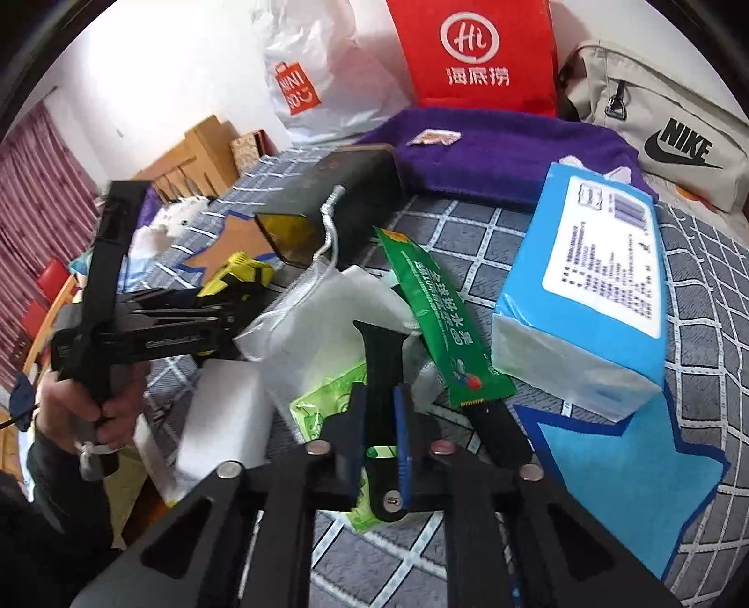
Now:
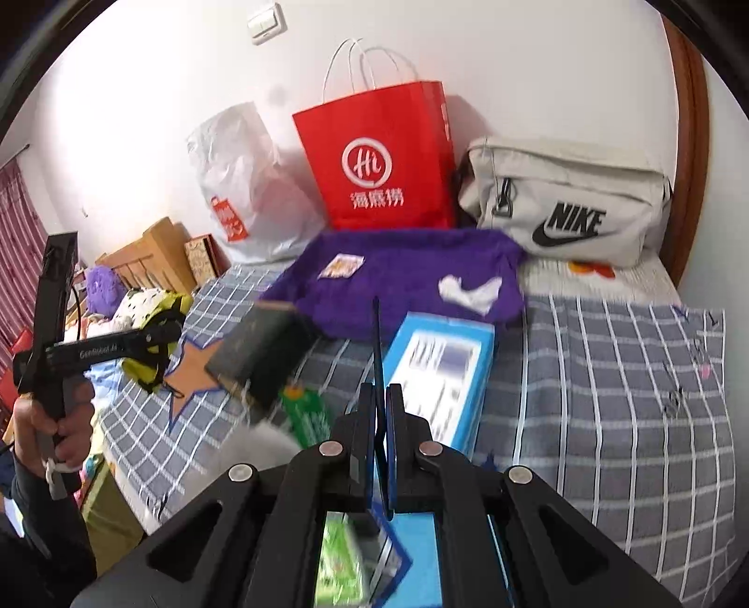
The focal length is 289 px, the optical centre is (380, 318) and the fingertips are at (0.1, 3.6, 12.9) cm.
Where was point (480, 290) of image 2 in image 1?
[609, 175]
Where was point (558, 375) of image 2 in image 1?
[701, 279]
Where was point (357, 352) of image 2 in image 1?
[472, 212]
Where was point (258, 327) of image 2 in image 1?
[341, 165]
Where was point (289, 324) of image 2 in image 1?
[385, 165]
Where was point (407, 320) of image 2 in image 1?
[554, 168]
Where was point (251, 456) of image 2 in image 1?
[324, 322]
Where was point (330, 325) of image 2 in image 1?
[436, 177]
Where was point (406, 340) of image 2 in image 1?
[564, 182]
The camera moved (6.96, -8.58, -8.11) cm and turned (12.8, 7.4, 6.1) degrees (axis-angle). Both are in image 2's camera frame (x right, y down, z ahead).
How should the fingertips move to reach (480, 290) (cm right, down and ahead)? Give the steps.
Match in image 1: (609, 175)
Lens distortion: too large to triangulate
Estimated depth ≈ 34.1 cm
Right of the camera ≈ 12.4 cm
Down from the camera ≈ -3.5 cm
From the fingertips = (right, down, depth) - fingertips = (12.4, -3.5, 34.1) - (0.1, 3.6, 12.9) = (12.3, -7.1, 21.2) cm
Between the fingers? no
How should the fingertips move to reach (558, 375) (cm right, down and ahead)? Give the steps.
Match in image 1: (701, 279)
Lens distortion: too large to triangulate
Estimated depth ≈ 24.2 cm
Right of the camera ≈ 17.5 cm
Down from the camera ≈ 5.7 cm
From the fingertips = (right, down, depth) - fingertips = (17.5, 5.7, 24.2) - (0.1, 3.6, 12.9) = (17.4, 2.1, 11.3) cm
Between the fingers? no
